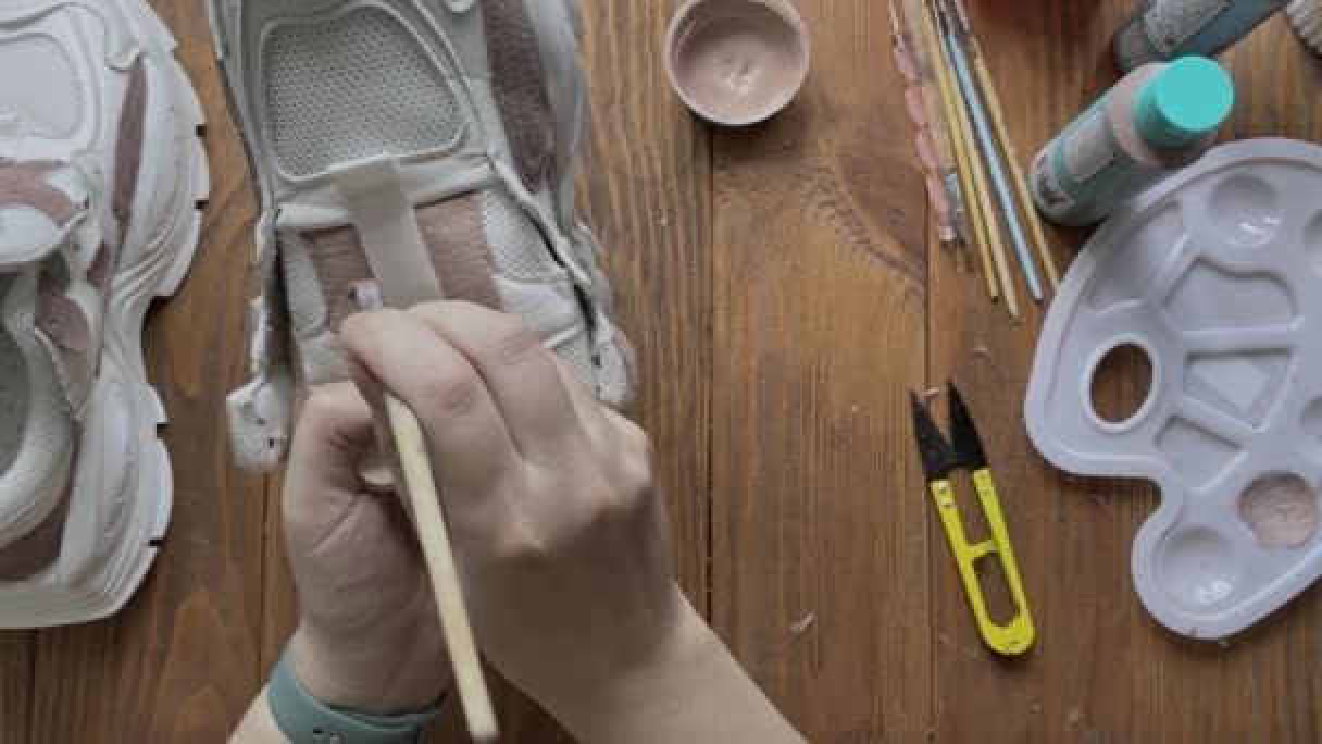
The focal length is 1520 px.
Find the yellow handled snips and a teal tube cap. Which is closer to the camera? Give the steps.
Yellow handled snips: at (990, 503), depth ≈ 58.0 cm
Teal tube cap: at (1183, 103), depth ≈ 50.2 cm
Compare the depths: 50.2 < 58.0
Closer to the camera: teal tube cap
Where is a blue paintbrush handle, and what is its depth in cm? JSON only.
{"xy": [994, 164], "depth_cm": 58.6}
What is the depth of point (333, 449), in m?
0.46
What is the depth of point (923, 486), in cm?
58.6
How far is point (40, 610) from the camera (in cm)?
56.9
